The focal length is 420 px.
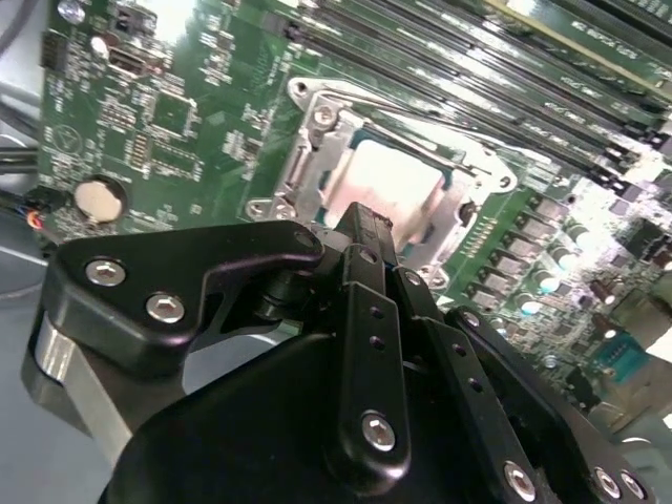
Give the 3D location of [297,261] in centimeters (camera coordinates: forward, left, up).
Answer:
(10.6, 0.9, -0.3)

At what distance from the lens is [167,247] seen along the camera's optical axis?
8.4cm

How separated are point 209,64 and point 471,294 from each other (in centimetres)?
15.5

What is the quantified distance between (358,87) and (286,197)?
0.179 ft

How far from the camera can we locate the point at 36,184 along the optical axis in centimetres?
20.4

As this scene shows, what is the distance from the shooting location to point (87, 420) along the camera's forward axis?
6.9 cm

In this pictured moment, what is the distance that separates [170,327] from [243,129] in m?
0.122

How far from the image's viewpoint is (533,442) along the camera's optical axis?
0.097m

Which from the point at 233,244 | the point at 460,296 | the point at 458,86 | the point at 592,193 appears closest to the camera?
the point at 233,244

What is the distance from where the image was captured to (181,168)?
0.182 metres

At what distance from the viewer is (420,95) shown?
162mm

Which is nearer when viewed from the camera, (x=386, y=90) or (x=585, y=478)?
(x=585, y=478)

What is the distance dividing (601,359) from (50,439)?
266mm

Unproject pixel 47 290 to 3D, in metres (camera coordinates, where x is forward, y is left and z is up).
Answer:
(0.068, 0.048, -0.007)

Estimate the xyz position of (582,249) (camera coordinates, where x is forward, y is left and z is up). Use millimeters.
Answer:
(195, -117, 0)

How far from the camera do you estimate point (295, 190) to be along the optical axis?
0.180m

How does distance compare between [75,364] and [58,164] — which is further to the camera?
[58,164]

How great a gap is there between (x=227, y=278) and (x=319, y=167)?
93 millimetres

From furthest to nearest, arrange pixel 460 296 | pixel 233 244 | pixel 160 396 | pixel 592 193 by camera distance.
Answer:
1. pixel 460 296
2. pixel 592 193
3. pixel 233 244
4. pixel 160 396

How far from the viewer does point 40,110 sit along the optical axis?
0.563ft

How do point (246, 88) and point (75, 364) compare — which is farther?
point (246, 88)

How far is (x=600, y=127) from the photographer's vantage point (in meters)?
0.165

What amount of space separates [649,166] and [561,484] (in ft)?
0.431
